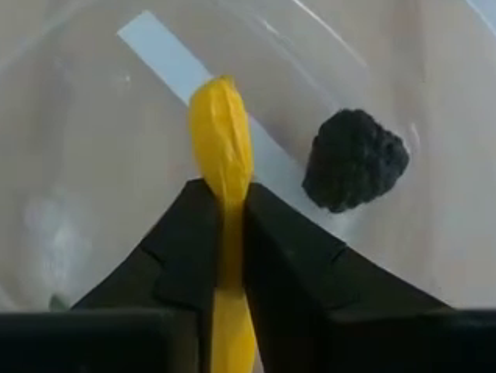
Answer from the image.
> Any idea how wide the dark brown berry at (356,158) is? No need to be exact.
Just about 23 mm.
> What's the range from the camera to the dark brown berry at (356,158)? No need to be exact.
Somewhere near 125 mm.
